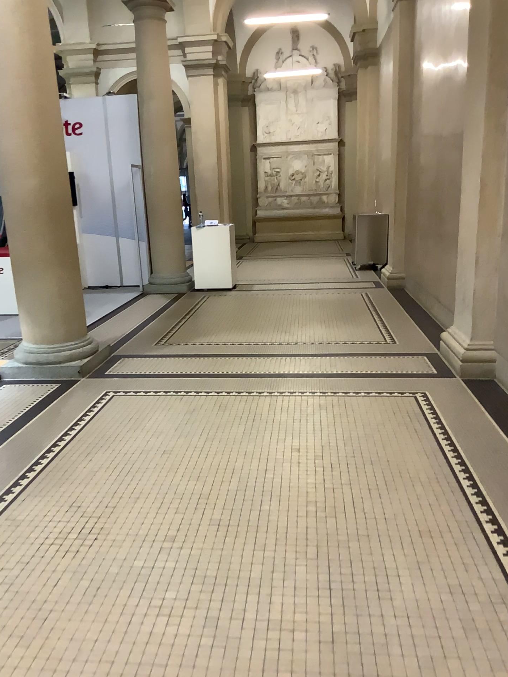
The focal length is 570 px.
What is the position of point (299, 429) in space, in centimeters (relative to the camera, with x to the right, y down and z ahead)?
(28, 58, 359)

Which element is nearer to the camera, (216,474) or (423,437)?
(216,474)

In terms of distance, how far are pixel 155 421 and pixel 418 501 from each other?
71.8 inches

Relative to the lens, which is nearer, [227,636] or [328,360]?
[227,636]

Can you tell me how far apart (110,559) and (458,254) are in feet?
11.4

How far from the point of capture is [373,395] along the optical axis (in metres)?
4.10

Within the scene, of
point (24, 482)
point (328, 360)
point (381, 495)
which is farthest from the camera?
point (328, 360)

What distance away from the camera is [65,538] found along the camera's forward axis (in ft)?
8.26

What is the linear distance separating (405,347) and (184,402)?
6.65 ft

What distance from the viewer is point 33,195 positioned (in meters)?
4.54

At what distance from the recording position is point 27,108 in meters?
4.40

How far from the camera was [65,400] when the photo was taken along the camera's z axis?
4.22m

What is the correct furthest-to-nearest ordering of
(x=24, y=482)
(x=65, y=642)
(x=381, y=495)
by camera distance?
(x=24, y=482) > (x=381, y=495) > (x=65, y=642)

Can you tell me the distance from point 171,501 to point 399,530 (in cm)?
109

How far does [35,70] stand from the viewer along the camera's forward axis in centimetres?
436

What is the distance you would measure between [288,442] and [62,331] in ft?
8.10

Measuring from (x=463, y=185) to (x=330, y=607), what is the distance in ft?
11.2

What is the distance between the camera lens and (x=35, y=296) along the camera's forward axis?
4753 mm

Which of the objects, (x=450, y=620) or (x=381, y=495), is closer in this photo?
(x=450, y=620)

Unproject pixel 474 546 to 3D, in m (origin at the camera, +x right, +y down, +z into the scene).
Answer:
(0.91, 0.86, 2.36)

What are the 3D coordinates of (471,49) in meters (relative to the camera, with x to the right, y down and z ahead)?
(1.55, -2.06, 4.01)

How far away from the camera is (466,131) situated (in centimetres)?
423

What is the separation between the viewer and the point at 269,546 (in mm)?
2415
